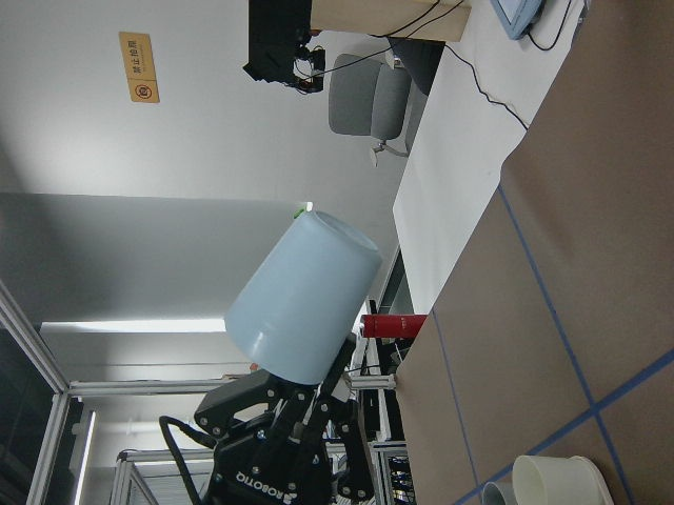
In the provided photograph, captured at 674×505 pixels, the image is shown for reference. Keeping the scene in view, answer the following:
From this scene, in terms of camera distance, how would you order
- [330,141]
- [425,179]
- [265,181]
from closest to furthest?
1. [425,179]
2. [330,141]
3. [265,181]

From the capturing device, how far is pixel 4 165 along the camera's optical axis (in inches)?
117.32

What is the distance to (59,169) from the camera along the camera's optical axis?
9.978ft

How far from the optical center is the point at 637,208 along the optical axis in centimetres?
53.6

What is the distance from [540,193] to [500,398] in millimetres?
356

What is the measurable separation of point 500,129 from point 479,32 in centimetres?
28.2

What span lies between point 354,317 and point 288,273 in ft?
0.165

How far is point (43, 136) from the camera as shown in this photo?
2854 millimetres

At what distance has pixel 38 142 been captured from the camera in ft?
9.469

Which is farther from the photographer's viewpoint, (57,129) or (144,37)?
(57,129)

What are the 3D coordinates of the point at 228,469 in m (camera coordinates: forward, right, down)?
(0.327, -0.074, 0.147)

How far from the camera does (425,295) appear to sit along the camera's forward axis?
1.486 m

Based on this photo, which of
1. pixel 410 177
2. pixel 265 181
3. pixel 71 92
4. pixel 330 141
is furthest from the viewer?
pixel 265 181

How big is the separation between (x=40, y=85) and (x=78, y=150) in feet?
1.451

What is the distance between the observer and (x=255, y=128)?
2.970 metres

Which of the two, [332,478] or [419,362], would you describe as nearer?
[332,478]

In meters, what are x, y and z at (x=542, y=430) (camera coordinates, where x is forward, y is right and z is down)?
(0.708, 0.298, 0.262)

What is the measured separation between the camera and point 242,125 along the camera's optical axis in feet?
9.650

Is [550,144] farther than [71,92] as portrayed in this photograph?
No

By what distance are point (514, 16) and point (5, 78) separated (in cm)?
270.3

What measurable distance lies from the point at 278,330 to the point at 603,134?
51.0 centimetres

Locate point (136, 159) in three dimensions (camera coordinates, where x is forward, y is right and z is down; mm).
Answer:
(3047, -1263, -574)

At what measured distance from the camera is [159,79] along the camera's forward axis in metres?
2.663
